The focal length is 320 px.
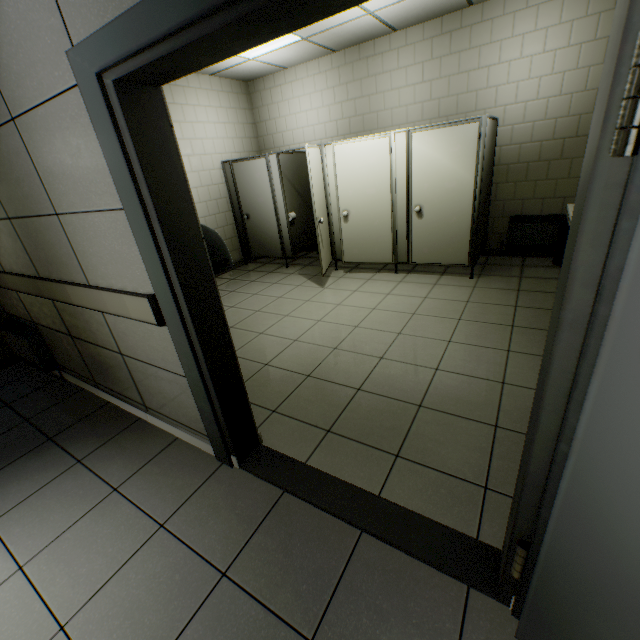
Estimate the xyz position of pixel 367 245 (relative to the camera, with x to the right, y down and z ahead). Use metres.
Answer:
(0.75, -1.17, 5.03)

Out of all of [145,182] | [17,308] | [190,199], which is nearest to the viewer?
[145,182]

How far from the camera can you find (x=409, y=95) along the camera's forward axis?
16.3 ft

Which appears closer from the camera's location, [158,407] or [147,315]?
[147,315]

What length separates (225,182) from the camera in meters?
6.05

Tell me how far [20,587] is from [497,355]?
3.45 meters

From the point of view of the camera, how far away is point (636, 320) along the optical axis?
23.4 inches

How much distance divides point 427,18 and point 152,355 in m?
5.51

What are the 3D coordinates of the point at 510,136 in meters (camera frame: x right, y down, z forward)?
(2.70, -2.60, 4.54)

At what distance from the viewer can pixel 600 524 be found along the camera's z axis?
2.59 feet

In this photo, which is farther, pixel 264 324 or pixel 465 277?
pixel 465 277

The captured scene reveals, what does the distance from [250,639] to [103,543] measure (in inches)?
39.2

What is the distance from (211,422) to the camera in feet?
6.40

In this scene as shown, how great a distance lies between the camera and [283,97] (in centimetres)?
600

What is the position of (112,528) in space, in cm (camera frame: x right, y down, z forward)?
(-117, 118, 181)

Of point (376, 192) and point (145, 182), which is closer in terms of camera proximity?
point (145, 182)

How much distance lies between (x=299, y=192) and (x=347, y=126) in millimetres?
1401

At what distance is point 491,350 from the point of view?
290cm

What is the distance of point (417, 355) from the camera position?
297cm

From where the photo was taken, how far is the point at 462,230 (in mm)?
4297

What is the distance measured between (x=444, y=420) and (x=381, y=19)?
506cm

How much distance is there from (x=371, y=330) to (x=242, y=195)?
13.2ft

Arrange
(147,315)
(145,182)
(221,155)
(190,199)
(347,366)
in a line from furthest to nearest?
1. (221,155)
2. (347,366)
3. (147,315)
4. (190,199)
5. (145,182)
